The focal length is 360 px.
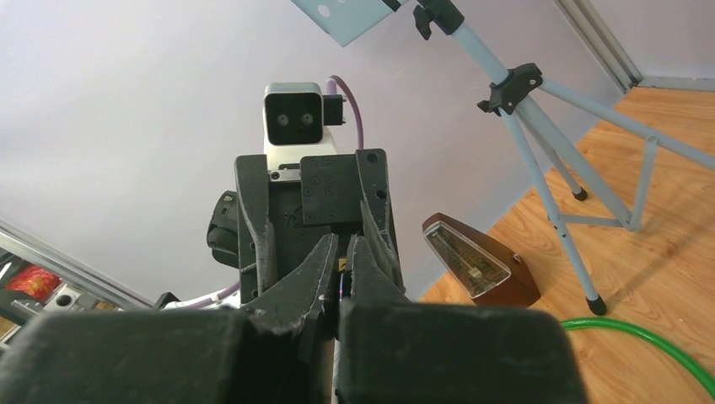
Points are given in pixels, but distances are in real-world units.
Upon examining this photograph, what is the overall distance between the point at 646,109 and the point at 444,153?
1.154 ft

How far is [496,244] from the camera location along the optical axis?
0.601m

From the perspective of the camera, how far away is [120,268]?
2.491 ft

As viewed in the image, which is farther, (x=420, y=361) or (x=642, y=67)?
(x=642, y=67)

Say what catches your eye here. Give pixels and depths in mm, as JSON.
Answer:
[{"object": "metronome", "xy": [481, 269], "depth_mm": 561}]

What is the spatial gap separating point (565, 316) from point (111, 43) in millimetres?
843

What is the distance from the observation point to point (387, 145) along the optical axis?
2.378 feet

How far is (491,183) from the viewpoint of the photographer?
0.776 meters

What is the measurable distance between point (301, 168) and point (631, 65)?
763mm

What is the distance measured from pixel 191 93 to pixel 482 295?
612 mm

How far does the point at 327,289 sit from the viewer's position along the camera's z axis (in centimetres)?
9.2

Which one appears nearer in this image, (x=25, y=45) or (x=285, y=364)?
(x=285, y=364)

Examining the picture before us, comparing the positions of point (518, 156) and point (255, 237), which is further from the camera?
point (518, 156)

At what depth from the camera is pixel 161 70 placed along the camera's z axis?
0.634 meters

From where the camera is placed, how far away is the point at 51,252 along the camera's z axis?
2.370 ft

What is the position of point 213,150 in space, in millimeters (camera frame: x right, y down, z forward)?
(-269, -96, 694)

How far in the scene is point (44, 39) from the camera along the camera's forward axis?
1.958 feet

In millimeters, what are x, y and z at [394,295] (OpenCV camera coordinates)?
(9, 22, 84)
